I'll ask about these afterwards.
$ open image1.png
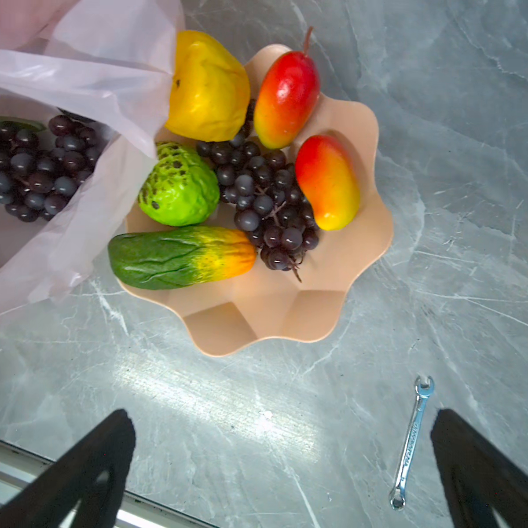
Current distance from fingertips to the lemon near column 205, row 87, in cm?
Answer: 20.1 cm
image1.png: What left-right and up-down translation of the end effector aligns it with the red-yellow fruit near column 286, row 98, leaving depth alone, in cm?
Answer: 0.3 cm right / 8.6 cm up
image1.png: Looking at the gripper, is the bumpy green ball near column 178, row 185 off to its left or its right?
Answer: left
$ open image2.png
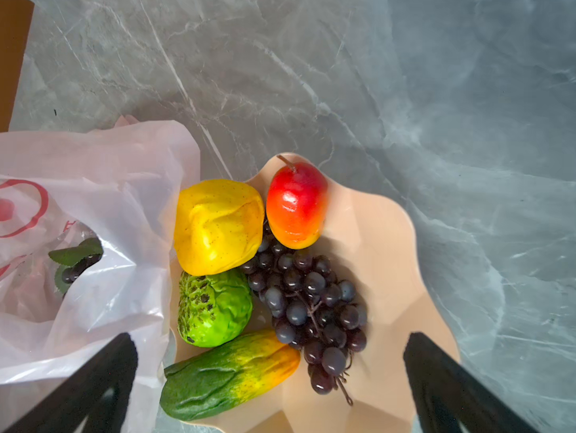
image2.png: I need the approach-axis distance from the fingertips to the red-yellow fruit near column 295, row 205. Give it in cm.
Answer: 11.0 cm
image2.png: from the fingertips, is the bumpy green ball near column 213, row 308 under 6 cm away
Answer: no
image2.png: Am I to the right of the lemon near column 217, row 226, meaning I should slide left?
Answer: yes
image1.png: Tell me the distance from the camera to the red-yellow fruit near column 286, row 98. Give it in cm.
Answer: 23.4 cm
